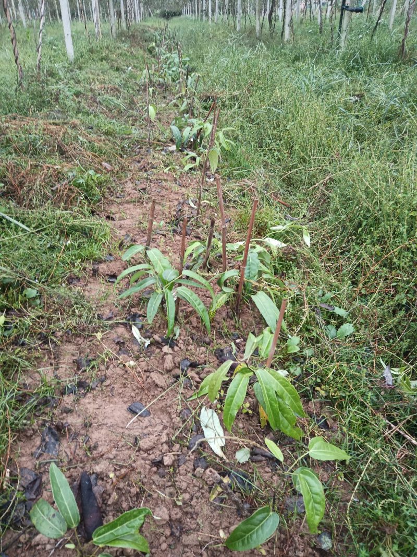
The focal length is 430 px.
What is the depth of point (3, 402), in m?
0.93
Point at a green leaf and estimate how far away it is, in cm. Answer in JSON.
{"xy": [64, 497], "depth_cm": 78.8}
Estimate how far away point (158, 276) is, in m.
1.12
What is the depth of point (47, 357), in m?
1.08
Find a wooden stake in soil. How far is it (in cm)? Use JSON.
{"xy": [246, 257], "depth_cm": 112.2}
